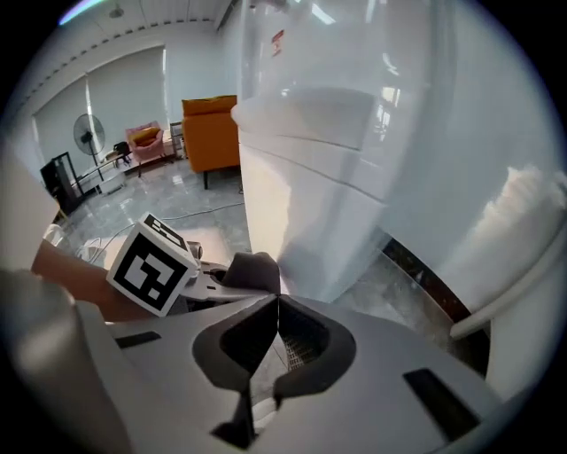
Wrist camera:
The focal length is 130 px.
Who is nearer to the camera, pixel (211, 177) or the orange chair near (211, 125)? orange chair near (211, 125)
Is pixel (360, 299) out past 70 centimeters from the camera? no
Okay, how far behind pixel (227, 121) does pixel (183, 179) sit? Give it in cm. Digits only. 41.9
